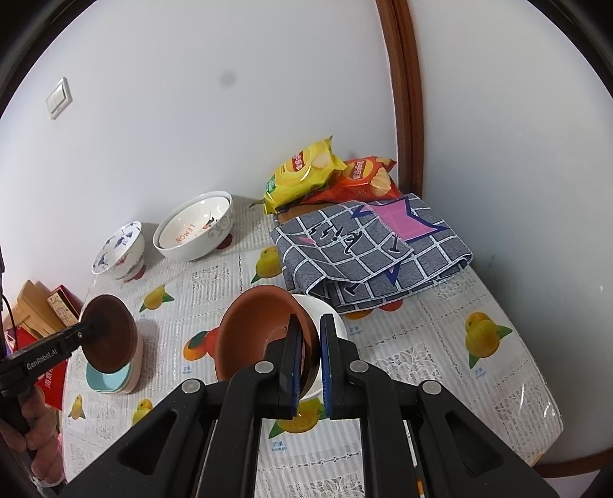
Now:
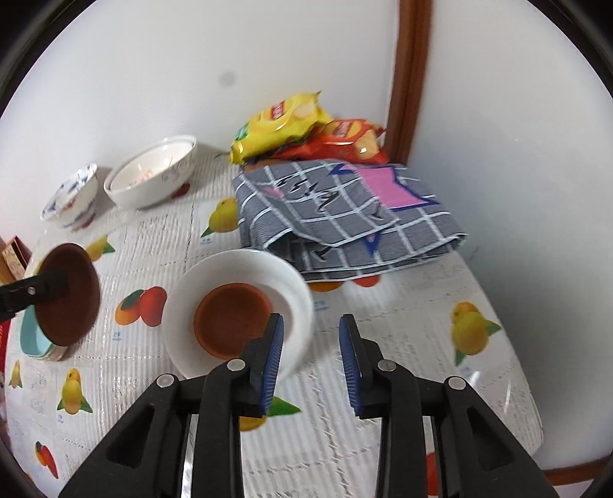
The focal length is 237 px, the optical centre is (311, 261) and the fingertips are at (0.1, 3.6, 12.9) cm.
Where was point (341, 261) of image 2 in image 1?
[368, 292]
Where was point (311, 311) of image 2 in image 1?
[347, 336]
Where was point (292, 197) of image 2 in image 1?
[323, 243]
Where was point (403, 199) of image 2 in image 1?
[416, 230]
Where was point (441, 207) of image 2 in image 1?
[449, 231]
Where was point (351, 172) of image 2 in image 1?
[370, 212]
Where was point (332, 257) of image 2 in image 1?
[361, 291]
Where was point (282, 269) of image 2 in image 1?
[322, 307]
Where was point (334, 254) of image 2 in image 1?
[362, 288]
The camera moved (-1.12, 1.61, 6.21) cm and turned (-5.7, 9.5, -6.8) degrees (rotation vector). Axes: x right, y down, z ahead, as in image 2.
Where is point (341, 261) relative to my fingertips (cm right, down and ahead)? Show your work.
Match in image 1: (368, 292)
Lens distortion: too large to triangulate
Depth ≈ 24.6 cm
Right of the camera = (x − centre x) × depth / focal length = (341 − 311) × 24.6 / 237 = 3.1 cm
Down from the camera = (y − centre y) × depth / focal length = (261 − 261) × 24.6 / 237 = 0.0 cm
Offset = (right, down, depth) − fingertips = (3.1, 0.0, 24.6) − (0.1, 3.6, 12.9) = (3.0, -3.6, 11.7) cm
Between the fingers? no
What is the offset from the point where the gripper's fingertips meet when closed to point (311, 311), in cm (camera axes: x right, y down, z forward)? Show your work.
Match in image 1: (347, 336)
Lens distortion: too large to triangulate
Depth ≈ 16.7 cm
Right of the camera = (x − centre x) × depth / focal length = (311 − 311) × 16.7 / 237 = 0.0 cm
Down from the camera = (y − centre y) × depth / focal length = (311 − 261) × 16.7 / 237 = 3.5 cm
Offset = (right, down, depth) − fingertips = (0.0, 3.5, 16.7) − (0.1, 3.6, 12.9) = (-0.1, -0.1, 3.8) cm
Between the fingers? no
